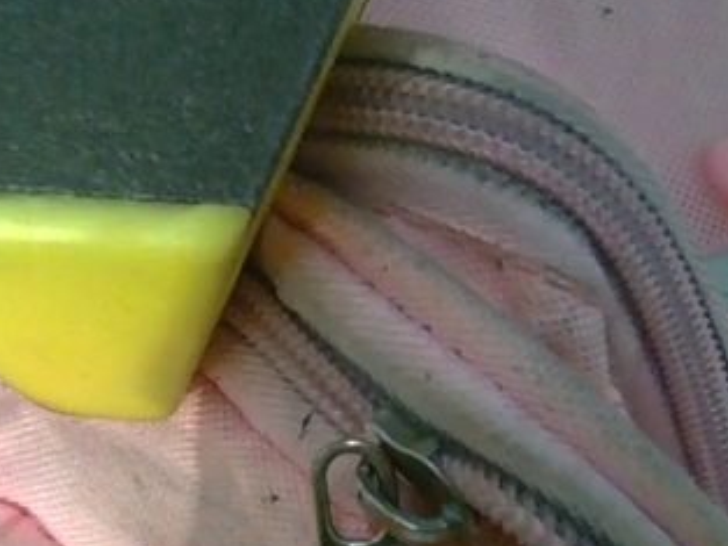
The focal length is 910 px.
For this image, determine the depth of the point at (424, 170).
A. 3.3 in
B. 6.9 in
A
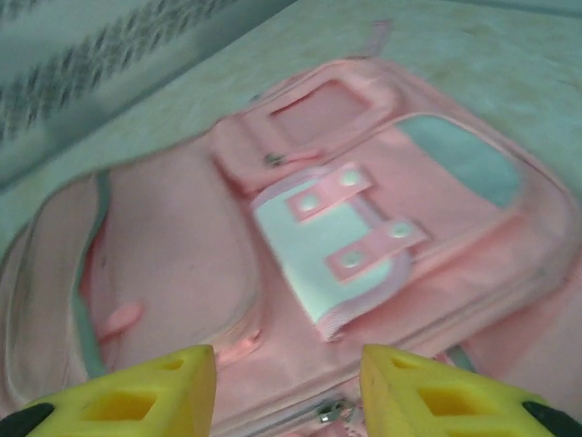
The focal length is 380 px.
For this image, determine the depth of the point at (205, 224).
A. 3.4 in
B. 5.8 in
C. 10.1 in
C
